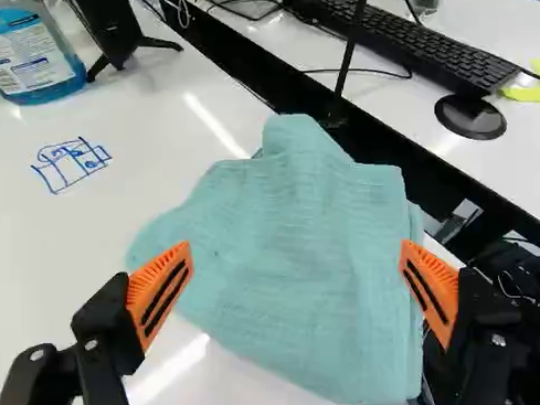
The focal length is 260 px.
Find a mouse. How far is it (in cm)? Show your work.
Location: (470, 117)
Edge pixels: (434, 110), (506, 124)
Apparent span = √((506 - 434)² + (124 - 110)²) = 73 px
Actual span ≈ 9.2 cm
Depth = focal length × actual span / apparent span = 260 × 9.2 / 73 = 32.8 cm
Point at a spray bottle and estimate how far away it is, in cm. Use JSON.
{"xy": [21, 35], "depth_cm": 30.9}
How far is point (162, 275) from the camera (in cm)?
14.3
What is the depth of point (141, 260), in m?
0.229
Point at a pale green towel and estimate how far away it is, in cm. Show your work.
Location: (286, 256)
Edge pixels: (194, 190), (420, 320)
Apparent span = √((420 - 194)² + (320 - 190)²) = 261 px
Actual span ≈ 23.6 cm
Depth = focal length × actual span / apparent span = 260 × 23.6 / 261 = 23.5 cm
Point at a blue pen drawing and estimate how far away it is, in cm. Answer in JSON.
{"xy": [72, 162], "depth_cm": 30.8}
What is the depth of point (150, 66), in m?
0.427
